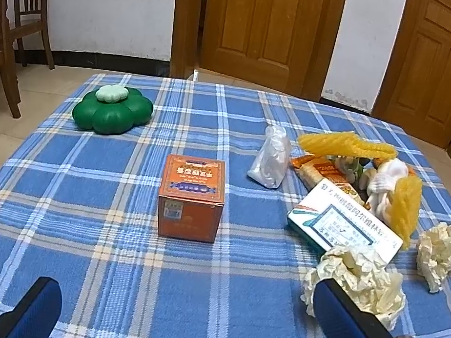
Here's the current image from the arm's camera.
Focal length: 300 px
Question: How far does the white bag at column 270, row 164 lie from the point of view of this shot?
a: 26.8 cm
b: 44.8 cm
Answer: a

Question: If you stretched a string from the orange box at column 192, row 193 straight to the white bag at column 270, row 164, how long would it be?
a: 10.2 cm
b: 18.2 cm
c: 5.7 cm
Answer: a

Question: Is the width of the orange box above 6 cm?
a: No
b: Yes
Answer: a

Question: Estimate the camera's range to the green flower-shaped container.
a: 52.6 cm
b: 31.3 cm
c: 88.4 cm
d: 18.6 cm
Answer: b

Question: Along whichever side is longest, how long is the orange box?
a: 0.7 cm
b: 3.0 cm
c: 6.2 cm
d: 1.4 cm
Answer: c

